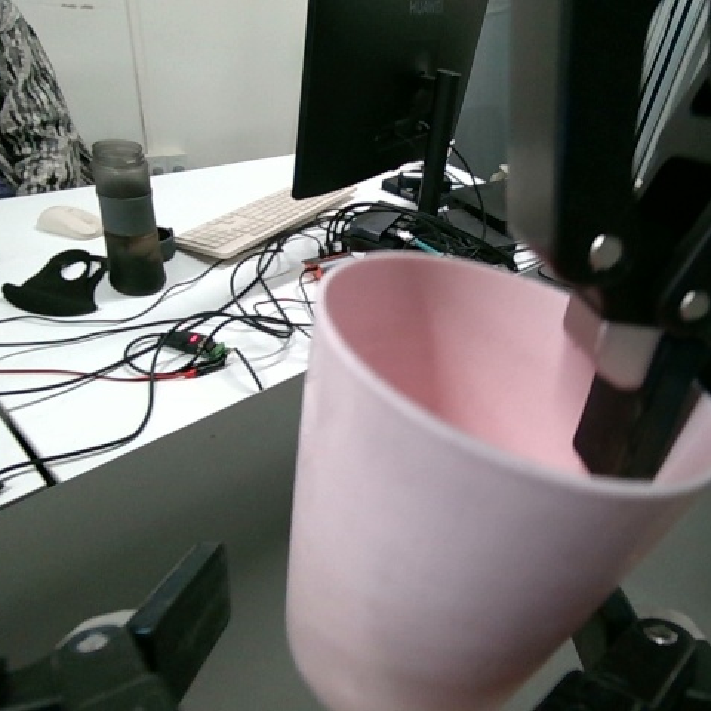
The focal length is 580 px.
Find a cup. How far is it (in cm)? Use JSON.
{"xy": [445, 520], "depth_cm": 9.3}
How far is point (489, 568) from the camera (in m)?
0.10
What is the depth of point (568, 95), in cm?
9.5
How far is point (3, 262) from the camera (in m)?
0.87
